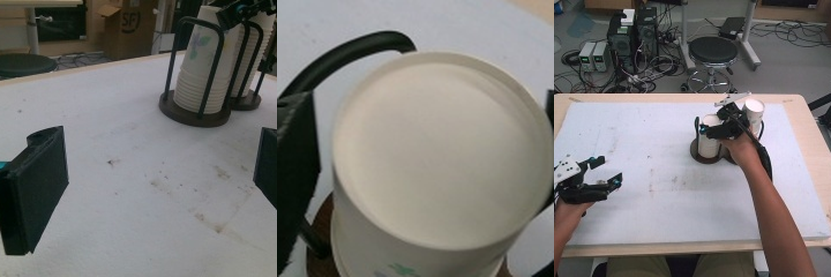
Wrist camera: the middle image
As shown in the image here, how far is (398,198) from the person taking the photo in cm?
8.4

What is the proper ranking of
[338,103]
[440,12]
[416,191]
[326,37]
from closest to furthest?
1. [416,191]
2. [338,103]
3. [326,37]
4. [440,12]

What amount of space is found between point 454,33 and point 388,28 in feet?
0.172

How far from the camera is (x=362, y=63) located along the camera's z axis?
0.909 feet

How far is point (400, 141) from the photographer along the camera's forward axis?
0.090 metres

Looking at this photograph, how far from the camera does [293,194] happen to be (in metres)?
0.086

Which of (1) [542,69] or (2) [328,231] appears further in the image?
(1) [542,69]

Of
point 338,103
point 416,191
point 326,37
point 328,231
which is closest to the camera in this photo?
point 416,191

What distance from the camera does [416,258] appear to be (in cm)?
8.6

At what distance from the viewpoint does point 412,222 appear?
0.269 feet

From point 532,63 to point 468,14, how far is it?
0.222 ft

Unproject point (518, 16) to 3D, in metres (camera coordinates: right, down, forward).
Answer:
(0.085, -0.102, 0.317)

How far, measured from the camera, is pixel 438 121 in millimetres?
93

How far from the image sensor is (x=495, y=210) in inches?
3.34

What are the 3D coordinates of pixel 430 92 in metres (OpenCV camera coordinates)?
(0.004, -0.012, 0.097)

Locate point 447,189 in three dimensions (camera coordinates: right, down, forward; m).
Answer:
(0.007, 0.012, 0.086)

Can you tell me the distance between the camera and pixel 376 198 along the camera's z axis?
84 mm

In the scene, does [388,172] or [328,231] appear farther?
[328,231]

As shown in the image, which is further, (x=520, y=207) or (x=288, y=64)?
(x=288, y=64)

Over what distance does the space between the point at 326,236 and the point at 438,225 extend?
13.2cm

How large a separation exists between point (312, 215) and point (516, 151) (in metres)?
0.157

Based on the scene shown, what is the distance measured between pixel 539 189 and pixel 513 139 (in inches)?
0.53

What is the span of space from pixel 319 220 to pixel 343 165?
0.422 ft
